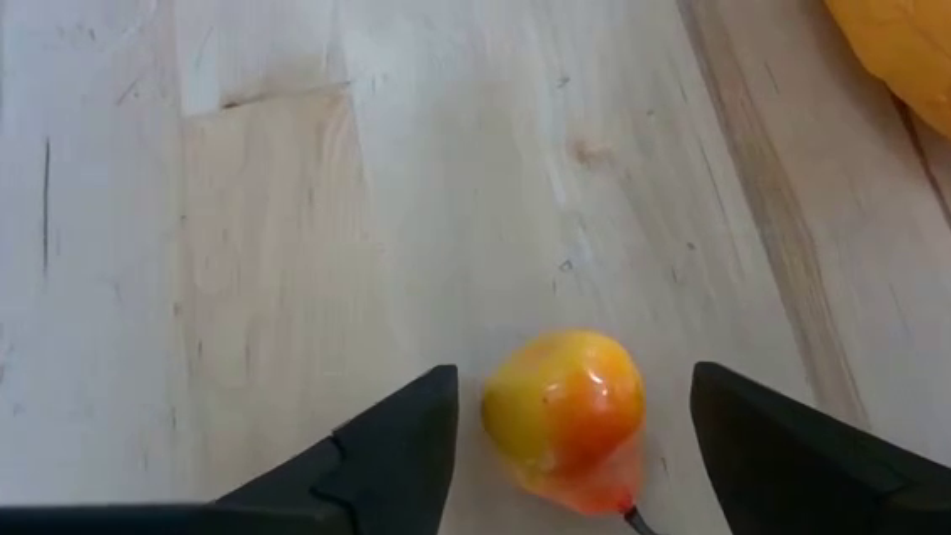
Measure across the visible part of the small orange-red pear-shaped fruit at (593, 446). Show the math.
True size ≈ 2.6 cm
Opposite edges: (503, 464), (644, 437)
Size in the image = √((644 − 503)² + (464 − 437)²) = 144 px
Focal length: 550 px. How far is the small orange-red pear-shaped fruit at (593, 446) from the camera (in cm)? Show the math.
Depth = focal length × true size ÷ size in the image = 550 × 2.6 ÷ 144 = 9.9 cm
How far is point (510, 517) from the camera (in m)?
0.113
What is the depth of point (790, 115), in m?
0.134
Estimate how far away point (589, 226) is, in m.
0.128
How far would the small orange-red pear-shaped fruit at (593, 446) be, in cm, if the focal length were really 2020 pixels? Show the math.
Depth = focal length × true size ÷ size in the image = 2020 × 2.6 ÷ 144 = 36.5 cm
